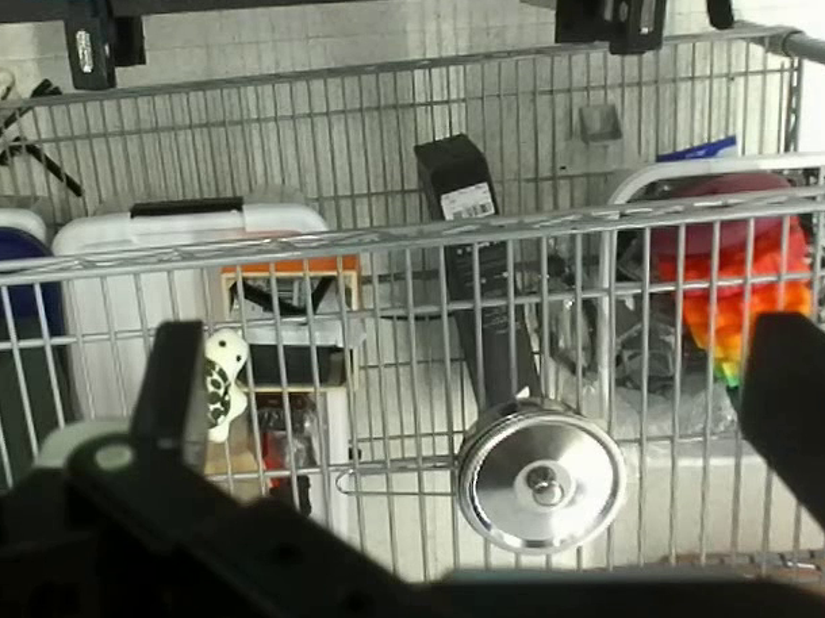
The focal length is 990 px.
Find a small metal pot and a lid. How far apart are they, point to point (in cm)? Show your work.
Small metal pot: at (507, 415), depth ≈ 60.5 cm
Lid: at (544, 486), depth ≈ 61.4 cm
Gap across the image ≈ 5.1 cm
Depth gap = 61.4 - 60.5 = 0.9 cm
Straight-line distance = √(gap across the image² + depth gap²) = √(5.1² + 0.9²) = 5.2 cm
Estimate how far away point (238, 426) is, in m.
1.037
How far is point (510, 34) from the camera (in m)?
1.261
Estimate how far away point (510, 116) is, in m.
1.255
